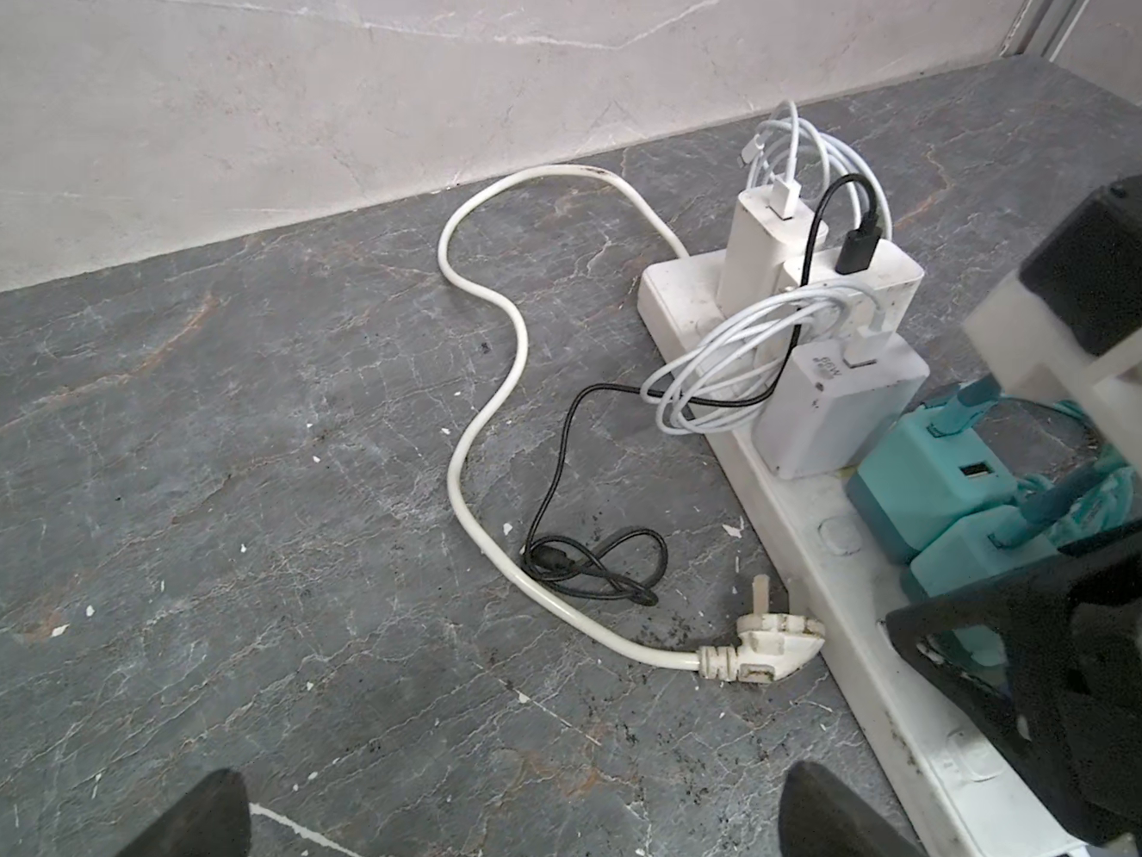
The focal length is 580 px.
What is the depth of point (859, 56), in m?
0.534
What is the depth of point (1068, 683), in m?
0.146
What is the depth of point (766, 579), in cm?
26.8
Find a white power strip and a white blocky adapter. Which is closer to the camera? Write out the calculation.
White power strip: at (983, 822), depth ~ 19.5 cm
White blocky adapter: at (852, 381), depth ~ 23.3 cm
Comparison: 19.5 < 23.3
Closer: white power strip
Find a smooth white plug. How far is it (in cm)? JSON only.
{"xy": [783, 639], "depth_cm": 23.9}
